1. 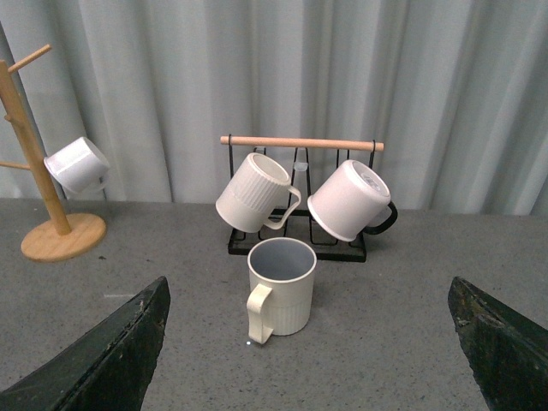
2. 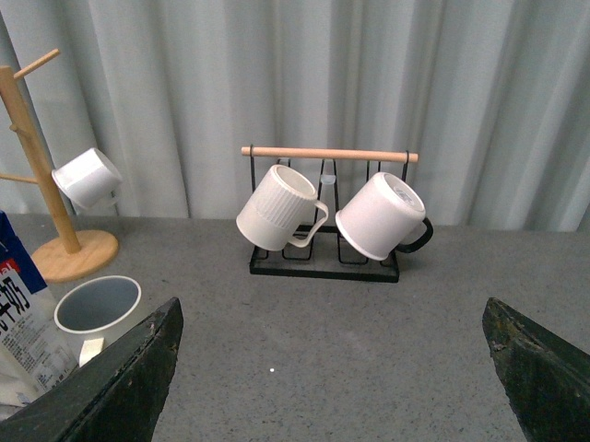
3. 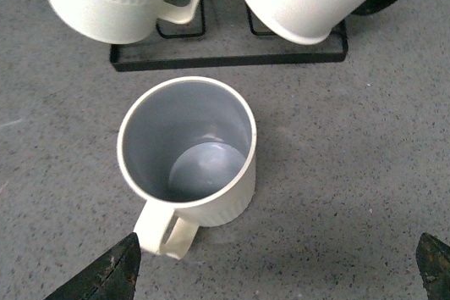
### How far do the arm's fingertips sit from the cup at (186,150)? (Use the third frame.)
8.2 in

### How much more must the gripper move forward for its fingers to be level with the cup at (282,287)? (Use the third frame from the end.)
8.2 in

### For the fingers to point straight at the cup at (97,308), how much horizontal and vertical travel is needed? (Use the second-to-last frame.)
left: 9.0 in; down: 8.4 in

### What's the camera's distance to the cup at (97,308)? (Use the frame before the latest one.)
15.9 in

